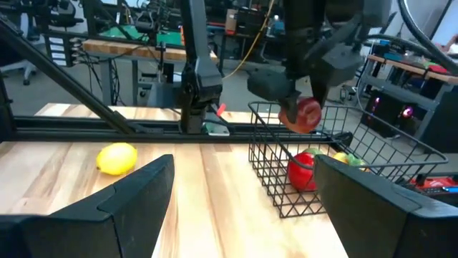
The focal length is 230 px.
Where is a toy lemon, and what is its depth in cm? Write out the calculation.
Position in the image: (117, 157)
Endpoints: (117, 142), (117, 175)
Size in pixels = 175 − 142 = 33 px
Actual size ≈ 5.4 cm
Distance = focal length × actual size / size in pixels = 230 × 5.4 / 33 = 37.6 cm
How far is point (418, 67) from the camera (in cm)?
260.3
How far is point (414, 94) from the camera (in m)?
2.71
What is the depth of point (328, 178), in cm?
9.5
